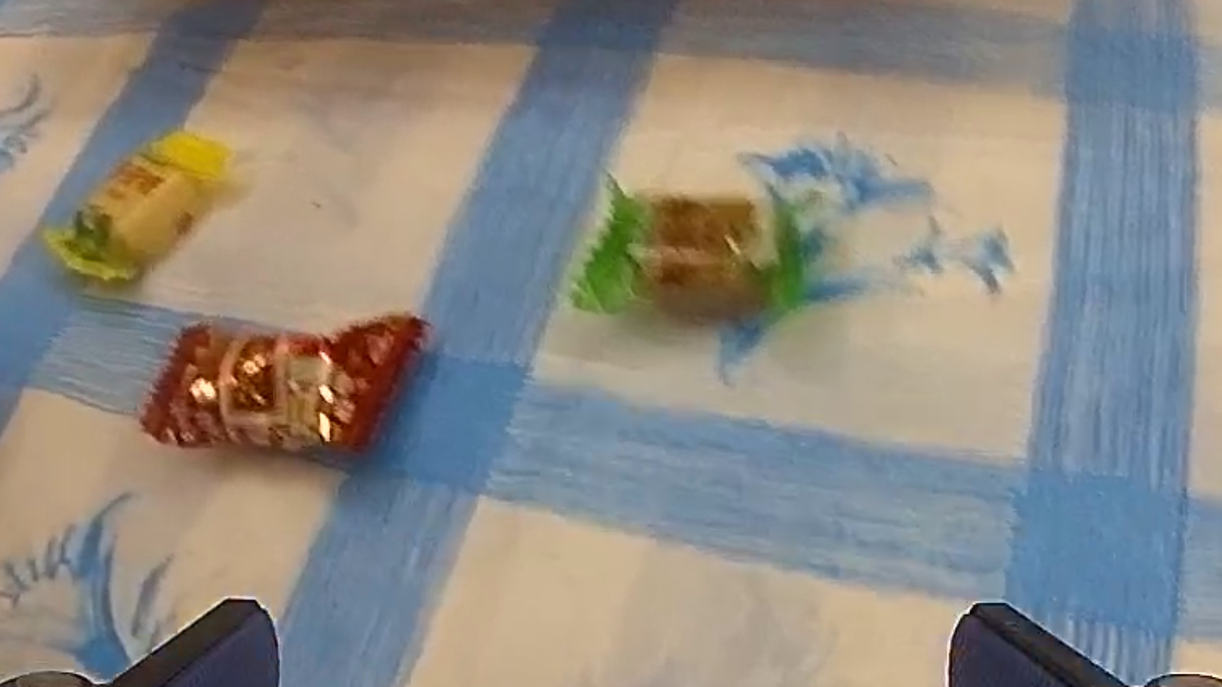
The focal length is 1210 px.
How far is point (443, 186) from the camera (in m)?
0.260
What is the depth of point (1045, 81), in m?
0.244
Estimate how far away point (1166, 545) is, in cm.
18.2
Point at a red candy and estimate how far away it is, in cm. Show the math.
Pixel: (227, 388)
Opposite edges: (283, 333), (283, 450)
Size in the image = 450 - 333 = 117 px
Physical size: about 2.2 cm
Distance from the camera = focal length * physical size / size in the image = 1210 * 2.2 / 117 = 22.8 cm
